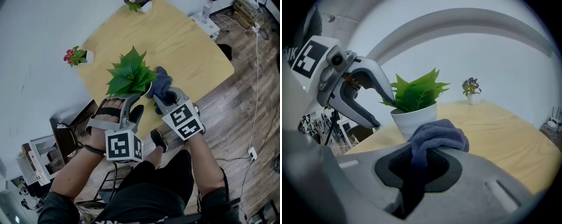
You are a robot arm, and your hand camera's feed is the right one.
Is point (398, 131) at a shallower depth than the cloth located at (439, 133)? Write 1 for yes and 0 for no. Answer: 0
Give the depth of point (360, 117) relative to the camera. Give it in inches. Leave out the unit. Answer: 3.0
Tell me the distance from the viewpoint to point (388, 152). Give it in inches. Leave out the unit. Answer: 2.5
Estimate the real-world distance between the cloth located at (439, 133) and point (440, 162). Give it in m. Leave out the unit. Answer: 0.039
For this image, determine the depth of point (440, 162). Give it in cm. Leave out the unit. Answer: 6.2
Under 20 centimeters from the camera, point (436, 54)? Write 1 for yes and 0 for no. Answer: 0
